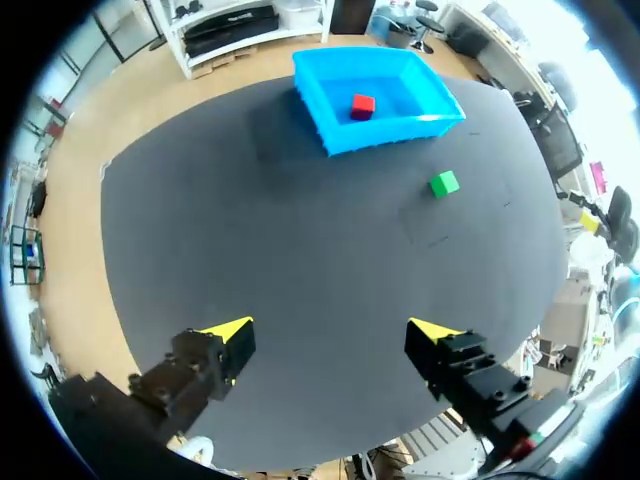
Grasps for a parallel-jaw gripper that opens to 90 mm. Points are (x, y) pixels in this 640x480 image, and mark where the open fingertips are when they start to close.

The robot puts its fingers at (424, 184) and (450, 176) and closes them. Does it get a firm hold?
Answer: Yes

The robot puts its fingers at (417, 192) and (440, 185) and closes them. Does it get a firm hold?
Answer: No

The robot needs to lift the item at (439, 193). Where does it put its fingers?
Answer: [[435, 172], [447, 199]]

